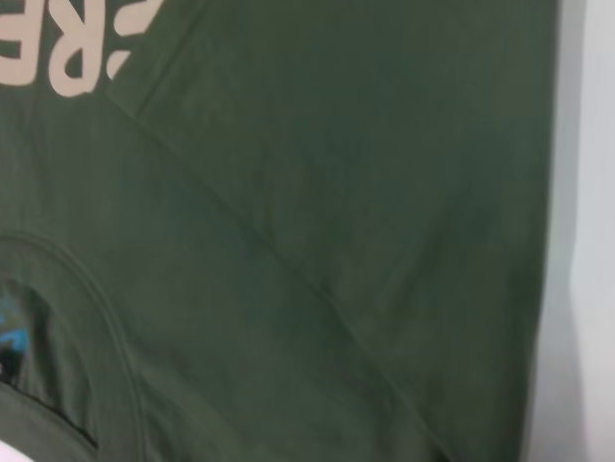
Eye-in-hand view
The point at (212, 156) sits 23.9 centimeters from the camera.
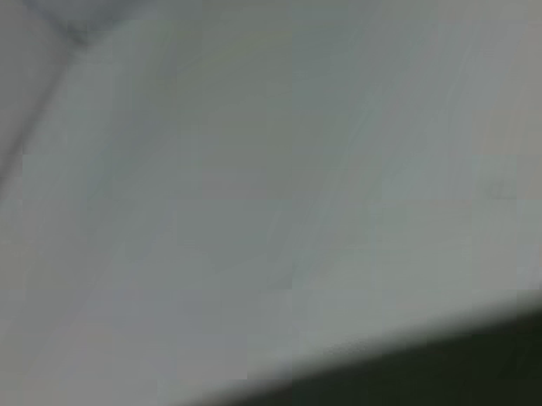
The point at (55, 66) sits 118.1 centimeters from the camera.
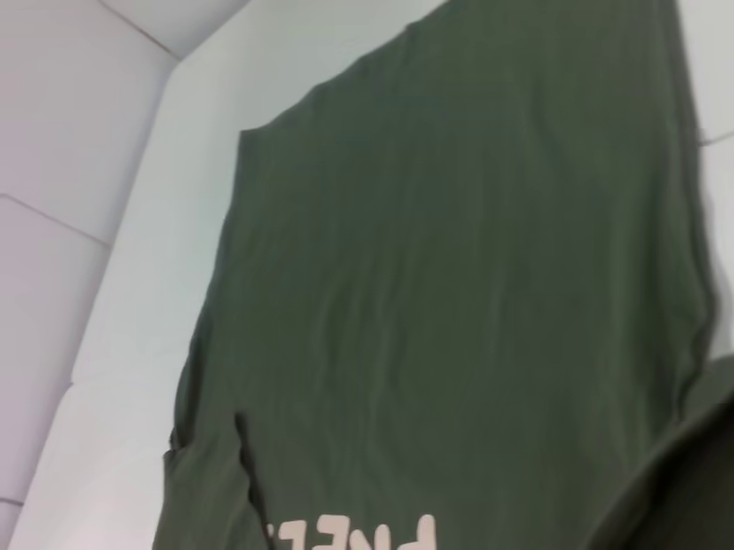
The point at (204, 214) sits 85.8 centimeters from the camera.
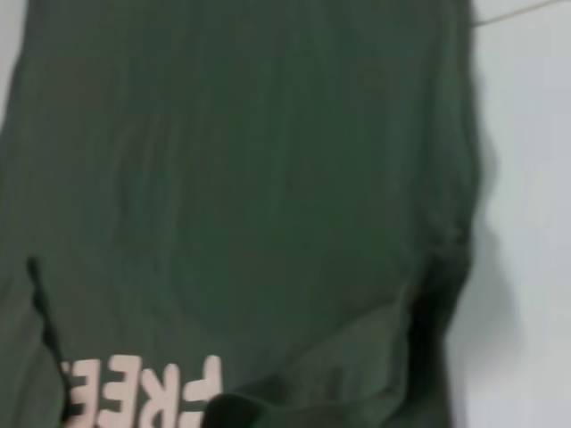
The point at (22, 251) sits 51.7 centimeters from the camera.
